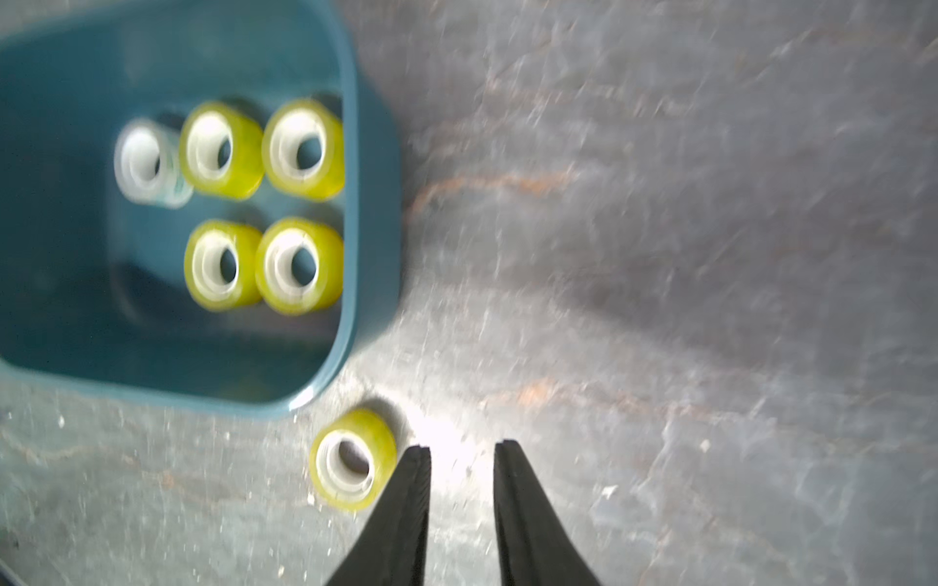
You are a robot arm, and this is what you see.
- Which way and how far, on each of its three axes, should the hand travel to reach the yellow roll at (220, 237)?
- left: 14.7 centimetres / up: 2.4 centimetres / forward: 12.5 centimetres
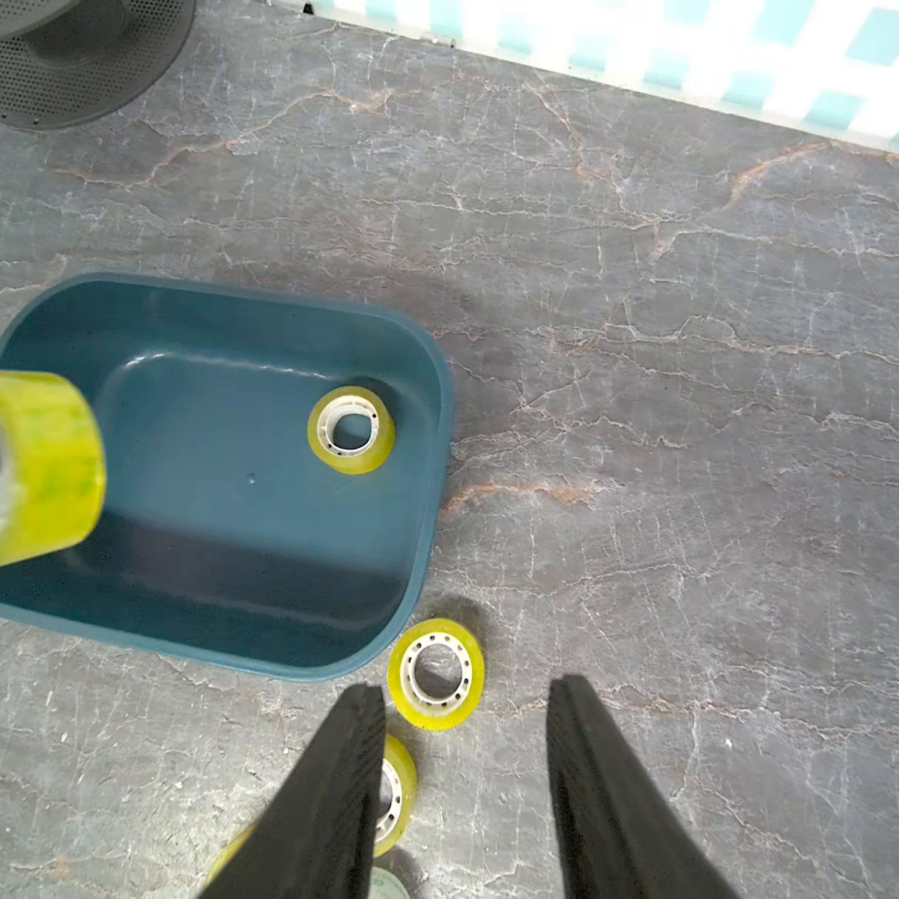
- Which way and how far, on each of its three axes, should the hand travel to reach the tape roll at (34, 507)?
- left: 10.9 centimetres / up: 1.7 centimetres / forward: 4.2 centimetres
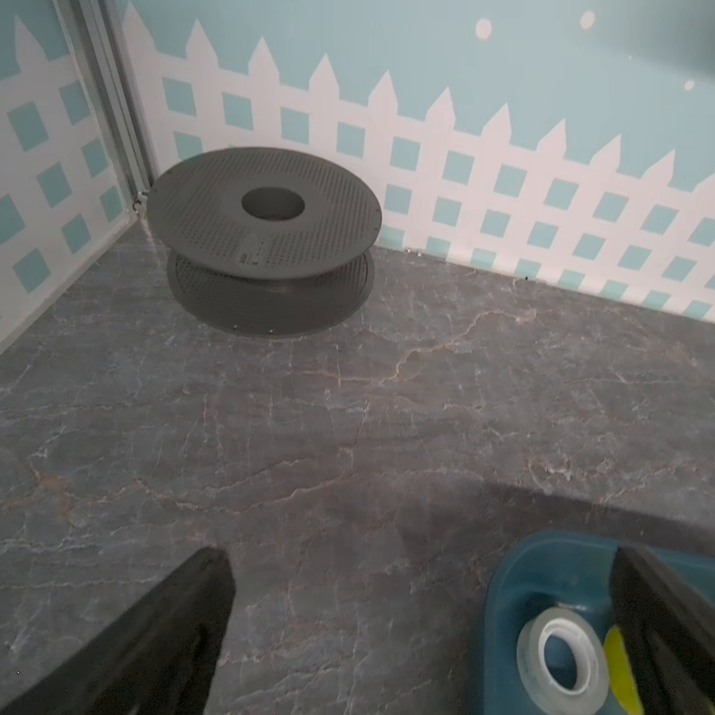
- Which way and how far, on each of its three axes, should the hand travel to reach the tape roll at (566, 621)?
- right: 9.1 centimetres / down: 15.8 centimetres / forward: 8.2 centimetres
